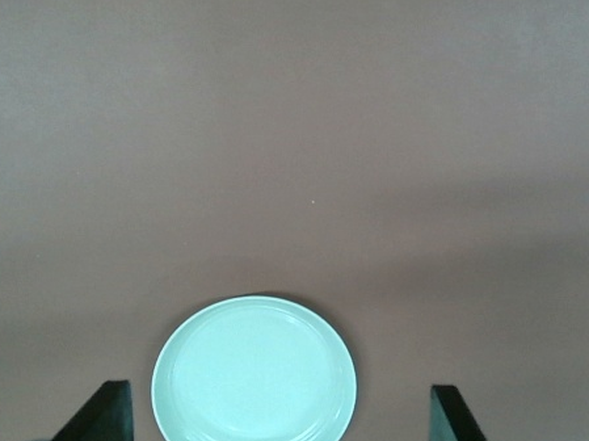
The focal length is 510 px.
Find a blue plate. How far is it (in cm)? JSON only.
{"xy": [256, 379], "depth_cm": 51.2}
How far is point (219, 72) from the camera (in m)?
0.461
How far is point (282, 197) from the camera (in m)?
0.485
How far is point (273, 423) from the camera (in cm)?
52.1
